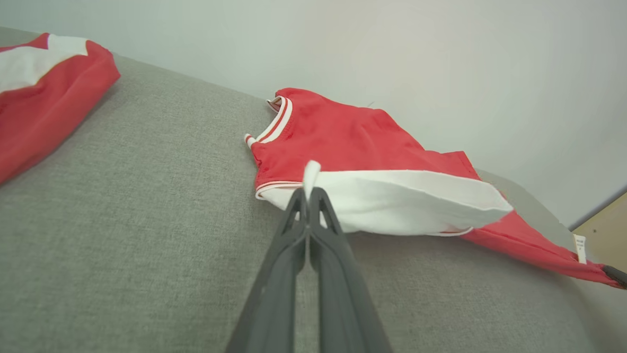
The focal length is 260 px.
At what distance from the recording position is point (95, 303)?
0.114 meters

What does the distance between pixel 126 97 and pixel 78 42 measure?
0.064 metres

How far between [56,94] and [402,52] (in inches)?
21.32

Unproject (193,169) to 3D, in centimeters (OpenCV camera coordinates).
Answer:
(-9.2, -0.6, 19.5)

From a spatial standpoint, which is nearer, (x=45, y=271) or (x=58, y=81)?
(x=45, y=271)

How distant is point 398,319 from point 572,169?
1.113 meters

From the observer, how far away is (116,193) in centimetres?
15.5

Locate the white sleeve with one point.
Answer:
(400, 200)

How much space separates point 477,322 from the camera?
20.5 cm

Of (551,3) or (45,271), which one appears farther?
(551,3)

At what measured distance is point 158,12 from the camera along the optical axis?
401 mm

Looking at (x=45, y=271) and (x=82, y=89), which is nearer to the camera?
(x=45, y=271)

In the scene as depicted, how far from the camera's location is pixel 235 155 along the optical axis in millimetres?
227

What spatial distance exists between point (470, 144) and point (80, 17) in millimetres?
897

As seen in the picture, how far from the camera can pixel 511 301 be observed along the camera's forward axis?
0.239m

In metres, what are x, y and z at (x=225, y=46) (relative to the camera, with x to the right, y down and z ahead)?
(-0.159, -0.234, 0.455)

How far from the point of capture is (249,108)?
1.027ft

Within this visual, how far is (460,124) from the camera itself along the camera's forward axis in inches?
26.50
